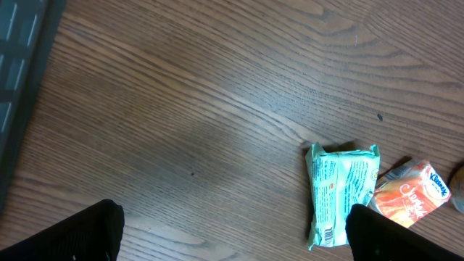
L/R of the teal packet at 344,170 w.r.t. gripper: right
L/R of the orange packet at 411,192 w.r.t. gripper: right
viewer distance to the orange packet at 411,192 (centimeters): 25
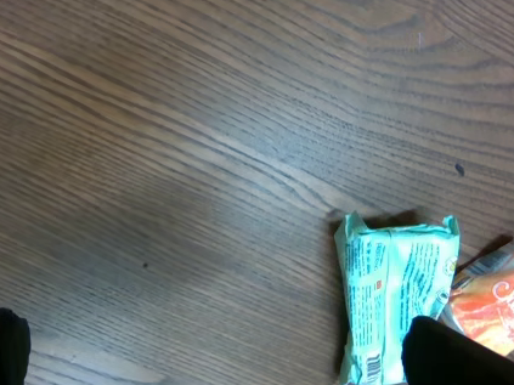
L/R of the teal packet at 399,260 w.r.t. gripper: right
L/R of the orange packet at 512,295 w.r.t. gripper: right
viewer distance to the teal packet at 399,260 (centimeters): 23
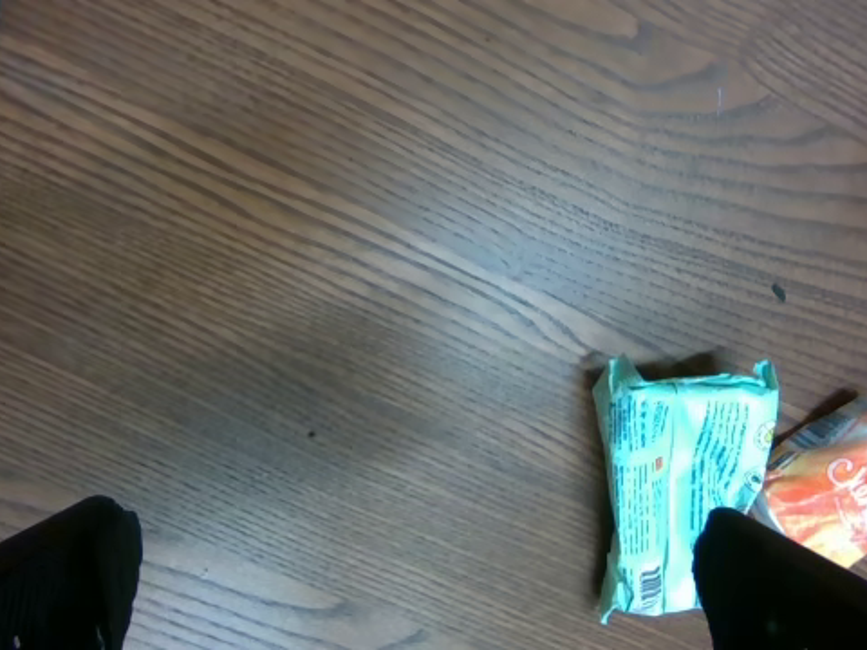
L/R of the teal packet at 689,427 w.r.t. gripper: right
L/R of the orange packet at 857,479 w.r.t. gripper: right
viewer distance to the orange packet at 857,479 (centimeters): 25
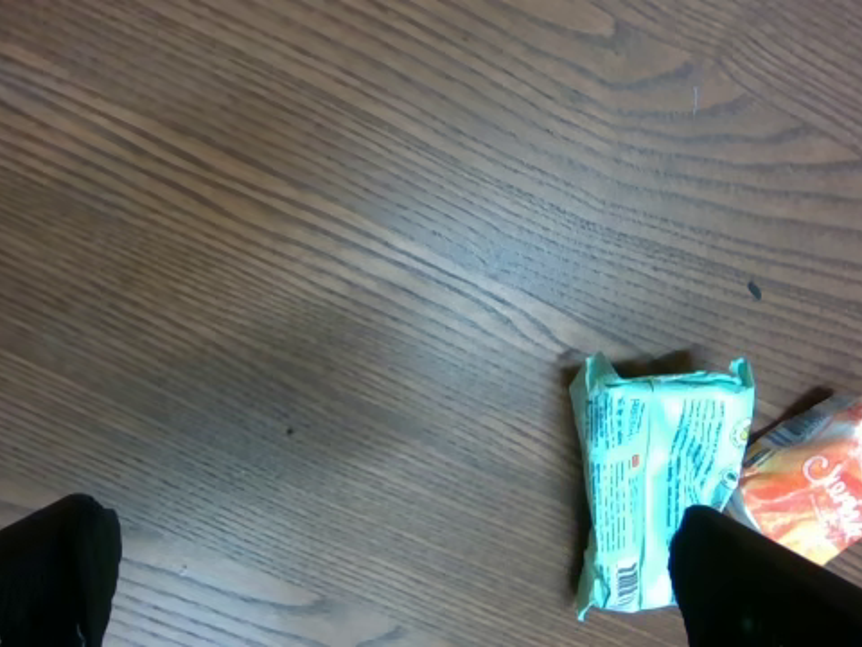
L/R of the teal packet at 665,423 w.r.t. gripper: right
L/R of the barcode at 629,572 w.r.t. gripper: right
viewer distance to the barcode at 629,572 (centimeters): 25
